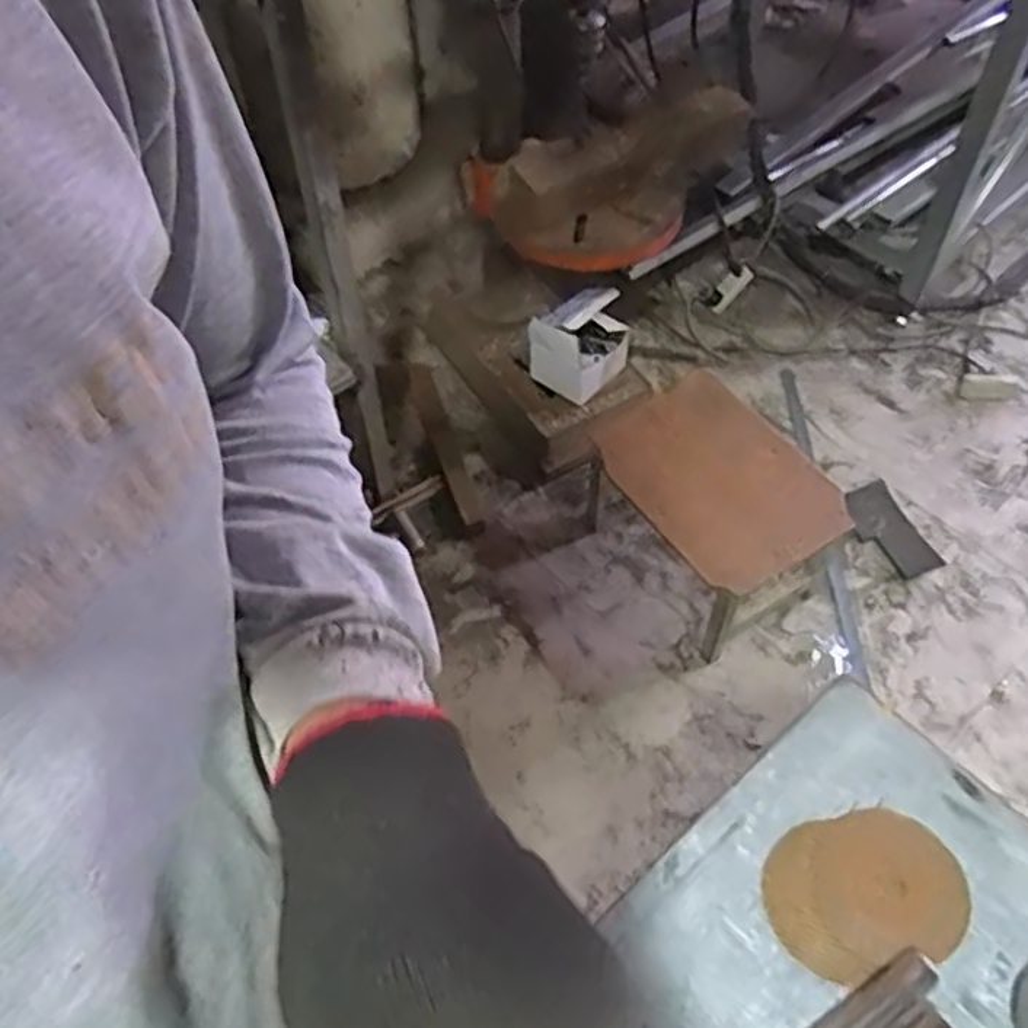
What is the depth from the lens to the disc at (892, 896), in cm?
50.4
